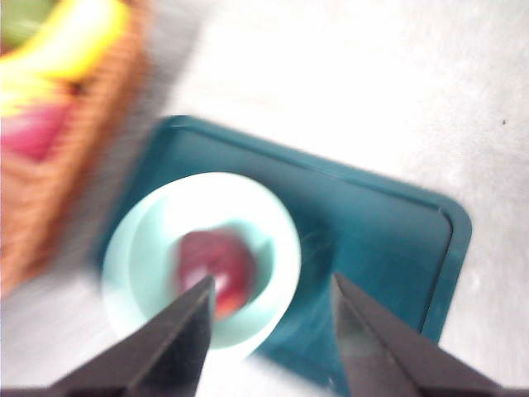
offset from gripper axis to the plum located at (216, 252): left by 3 cm, down by 4 cm
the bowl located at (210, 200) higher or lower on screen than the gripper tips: higher
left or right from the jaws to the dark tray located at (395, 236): right
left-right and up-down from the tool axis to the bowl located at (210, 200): left by 5 cm, down by 3 cm
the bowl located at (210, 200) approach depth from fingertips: 15 cm
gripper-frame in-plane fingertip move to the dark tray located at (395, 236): right by 9 cm, down by 5 cm
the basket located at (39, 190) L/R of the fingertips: left
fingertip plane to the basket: 14 cm
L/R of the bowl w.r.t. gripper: left
